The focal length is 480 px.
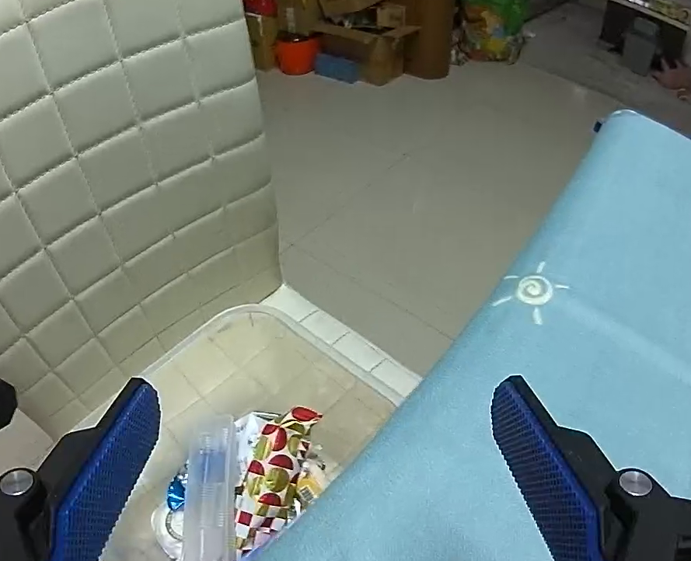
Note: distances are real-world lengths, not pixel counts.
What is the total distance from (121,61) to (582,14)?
3.96m

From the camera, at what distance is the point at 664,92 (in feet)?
7.23

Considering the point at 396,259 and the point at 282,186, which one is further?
the point at 282,186

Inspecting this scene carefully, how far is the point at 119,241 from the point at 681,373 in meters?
0.47

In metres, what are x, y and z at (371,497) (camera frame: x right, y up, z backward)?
(0.012, -0.095, -0.195)

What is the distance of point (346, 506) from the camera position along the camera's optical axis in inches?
7.62

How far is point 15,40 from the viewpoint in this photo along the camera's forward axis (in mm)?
271

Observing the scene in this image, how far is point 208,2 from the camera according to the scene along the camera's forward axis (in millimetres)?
363

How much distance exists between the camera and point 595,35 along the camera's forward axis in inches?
107.93

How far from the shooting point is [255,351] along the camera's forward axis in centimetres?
47.8

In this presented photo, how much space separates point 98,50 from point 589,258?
0.41m

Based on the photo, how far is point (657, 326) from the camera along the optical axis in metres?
0.25

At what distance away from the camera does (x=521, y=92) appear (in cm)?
204.2

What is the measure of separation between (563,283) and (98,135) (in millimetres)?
380

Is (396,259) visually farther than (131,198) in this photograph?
Yes

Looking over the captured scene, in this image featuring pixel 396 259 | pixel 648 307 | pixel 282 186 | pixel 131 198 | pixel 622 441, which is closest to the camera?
pixel 622 441

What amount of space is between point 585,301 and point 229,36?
1.214 feet

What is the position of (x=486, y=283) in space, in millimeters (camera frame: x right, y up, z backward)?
(384, -9, -1274)

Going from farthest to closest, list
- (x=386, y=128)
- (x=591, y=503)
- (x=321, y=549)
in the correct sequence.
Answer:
(x=386, y=128)
(x=321, y=549)
(x=591, y=503)

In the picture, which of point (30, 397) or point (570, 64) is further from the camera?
point (570, 64)

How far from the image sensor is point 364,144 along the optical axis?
1.72 metres

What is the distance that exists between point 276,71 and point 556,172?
4.555ft

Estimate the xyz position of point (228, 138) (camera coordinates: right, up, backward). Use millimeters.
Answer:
(-116, 142, -456)
